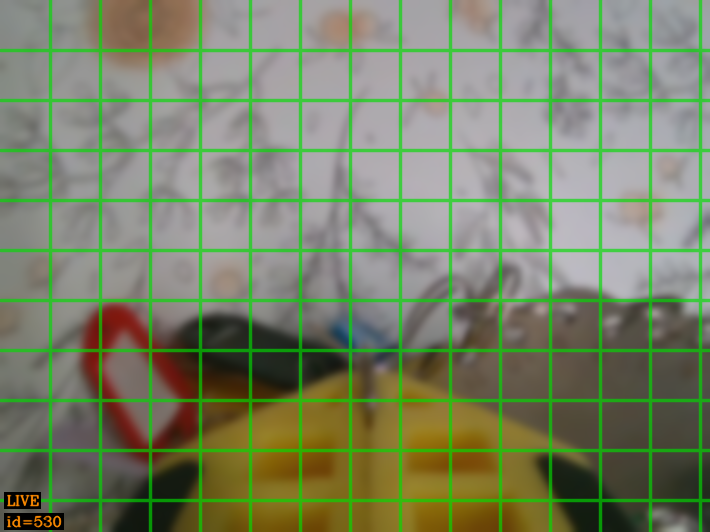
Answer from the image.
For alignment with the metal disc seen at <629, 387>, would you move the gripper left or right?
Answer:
Right
